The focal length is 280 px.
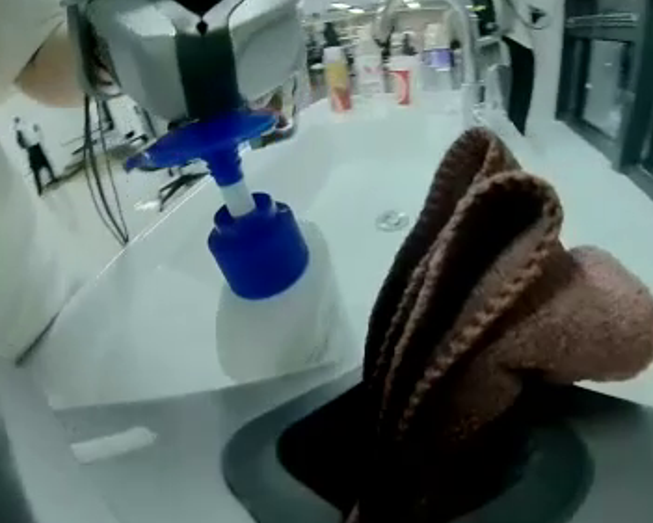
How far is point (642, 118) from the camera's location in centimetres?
58.9

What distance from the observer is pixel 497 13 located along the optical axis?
2.890 feet

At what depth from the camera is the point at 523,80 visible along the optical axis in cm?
103.2

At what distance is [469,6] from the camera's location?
0.801ft

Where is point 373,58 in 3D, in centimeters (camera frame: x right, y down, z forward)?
(9.4, -54.4, 63.8)

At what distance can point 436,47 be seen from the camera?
1.853 ft

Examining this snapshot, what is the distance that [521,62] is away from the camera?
38.44 inches

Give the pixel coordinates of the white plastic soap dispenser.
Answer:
(259,281)

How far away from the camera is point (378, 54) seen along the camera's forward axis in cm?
63.3

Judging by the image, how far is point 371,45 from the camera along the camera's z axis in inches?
24.62

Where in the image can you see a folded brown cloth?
(484,293)

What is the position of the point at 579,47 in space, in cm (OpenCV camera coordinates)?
(159.2, -143.3, 101.3)
